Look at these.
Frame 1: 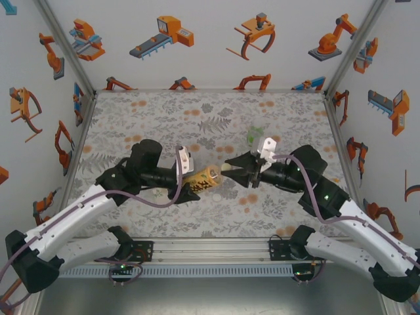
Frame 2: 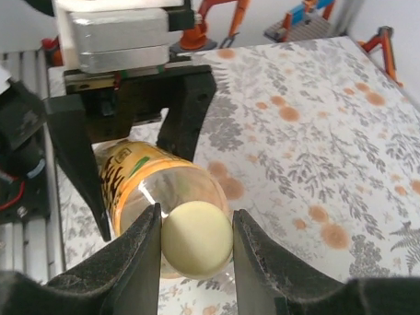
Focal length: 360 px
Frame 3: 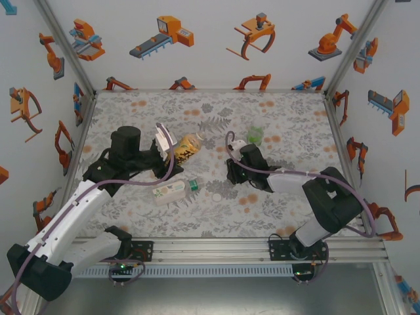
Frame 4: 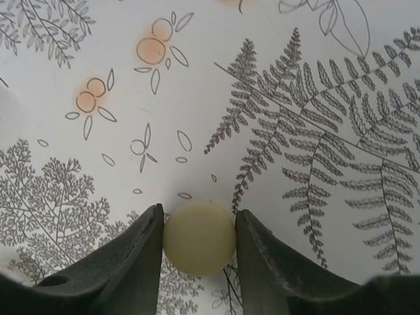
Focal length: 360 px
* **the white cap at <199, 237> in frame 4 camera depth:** 13.9 cm.
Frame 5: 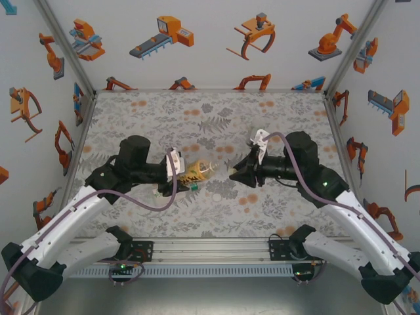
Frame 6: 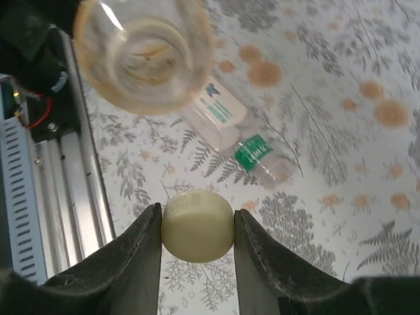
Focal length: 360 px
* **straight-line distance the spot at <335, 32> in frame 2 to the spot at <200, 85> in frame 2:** 86.9 cm.
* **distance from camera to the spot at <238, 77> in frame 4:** 15.0 cm.
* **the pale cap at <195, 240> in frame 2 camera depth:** 14.0 cm.
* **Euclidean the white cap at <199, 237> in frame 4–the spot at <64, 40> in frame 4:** 10.6 cm.
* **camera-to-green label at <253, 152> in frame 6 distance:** 41.7 cm.
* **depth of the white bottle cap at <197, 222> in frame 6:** 13.7 cm.
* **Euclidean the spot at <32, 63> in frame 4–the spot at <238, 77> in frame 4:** 9.5 cm.
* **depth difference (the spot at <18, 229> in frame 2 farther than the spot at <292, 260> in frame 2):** 40.3 cm.
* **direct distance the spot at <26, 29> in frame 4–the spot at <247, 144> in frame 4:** 11.4 cm.
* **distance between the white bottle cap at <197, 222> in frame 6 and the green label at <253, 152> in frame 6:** 28.7 cm.
